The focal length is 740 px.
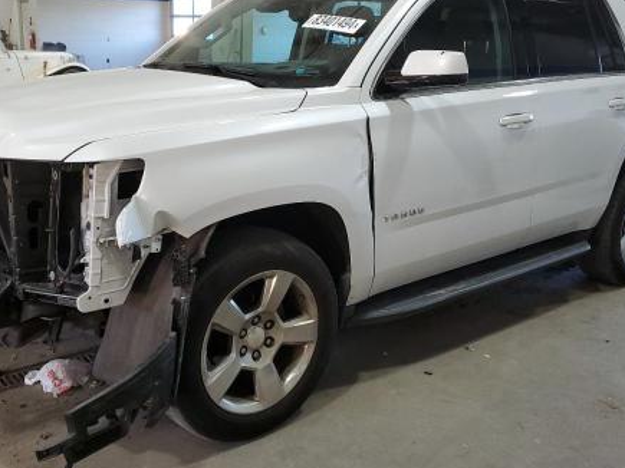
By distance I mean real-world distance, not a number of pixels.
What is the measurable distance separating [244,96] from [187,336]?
921 mm

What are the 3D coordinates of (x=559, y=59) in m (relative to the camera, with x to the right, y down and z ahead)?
(1.28, -0.91, 3.84)

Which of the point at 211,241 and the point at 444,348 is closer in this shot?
the point at 211,241

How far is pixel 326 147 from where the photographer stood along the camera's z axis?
2787 mm

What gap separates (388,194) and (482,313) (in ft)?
5.09

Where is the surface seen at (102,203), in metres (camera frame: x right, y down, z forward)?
(-0.66, -0.10, 2.31)

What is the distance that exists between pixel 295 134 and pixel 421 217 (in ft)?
2.60

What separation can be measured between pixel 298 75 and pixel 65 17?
20.8 m

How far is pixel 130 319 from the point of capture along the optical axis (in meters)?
2.65

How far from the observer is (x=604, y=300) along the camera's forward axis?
455 centimetres

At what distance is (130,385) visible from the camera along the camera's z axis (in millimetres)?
2405

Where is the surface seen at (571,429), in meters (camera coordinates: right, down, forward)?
(1.06, 0.80, 3.10)

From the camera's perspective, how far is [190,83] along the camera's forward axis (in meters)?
2.98

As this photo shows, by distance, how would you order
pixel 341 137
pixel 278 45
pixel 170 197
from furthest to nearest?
pixel 278 45 > pixel 341 137 > pixel 170 197

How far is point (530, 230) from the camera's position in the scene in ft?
12.6

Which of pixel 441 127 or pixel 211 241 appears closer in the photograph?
pixel 211 241

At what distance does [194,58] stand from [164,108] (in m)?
1.15

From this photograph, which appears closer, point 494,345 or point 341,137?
point 341,137

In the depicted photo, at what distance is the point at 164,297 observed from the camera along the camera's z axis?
2.54 m

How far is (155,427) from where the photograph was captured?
9.88 feet

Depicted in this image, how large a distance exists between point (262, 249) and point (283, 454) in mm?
798

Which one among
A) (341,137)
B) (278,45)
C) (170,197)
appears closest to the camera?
(170,197)

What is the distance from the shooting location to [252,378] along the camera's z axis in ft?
9.58
